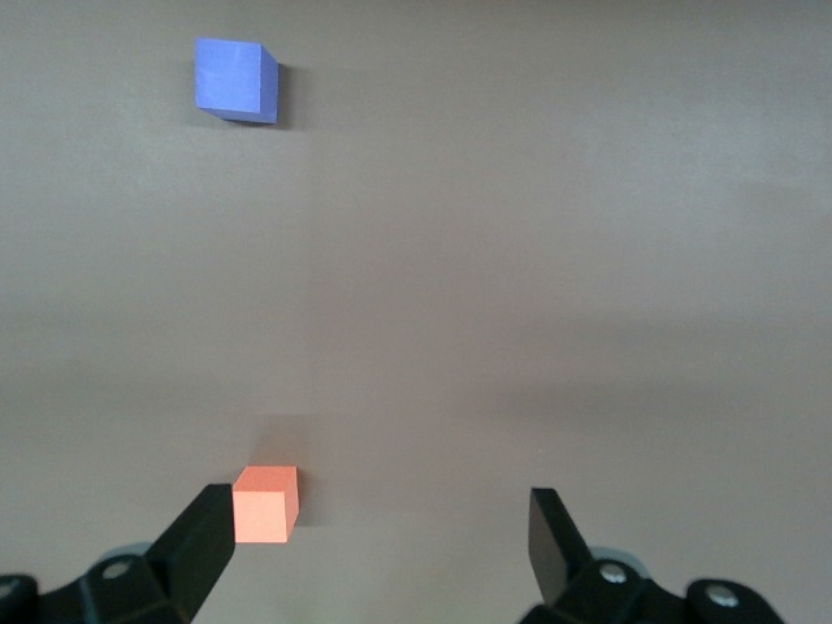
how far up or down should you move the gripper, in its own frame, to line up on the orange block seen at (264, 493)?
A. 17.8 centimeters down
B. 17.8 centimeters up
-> A. 17.8 centimeters down
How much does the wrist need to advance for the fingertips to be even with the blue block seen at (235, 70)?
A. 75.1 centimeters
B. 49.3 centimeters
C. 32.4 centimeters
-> C. 32.4 centimeters
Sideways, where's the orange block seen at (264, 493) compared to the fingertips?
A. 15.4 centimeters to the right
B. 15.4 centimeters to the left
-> B. 15.4 centimeters to the left
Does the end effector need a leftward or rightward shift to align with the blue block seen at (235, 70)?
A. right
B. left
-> B. left
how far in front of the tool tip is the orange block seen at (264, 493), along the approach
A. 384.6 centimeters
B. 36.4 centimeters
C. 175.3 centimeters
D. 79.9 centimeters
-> B. 36.4 centimeters
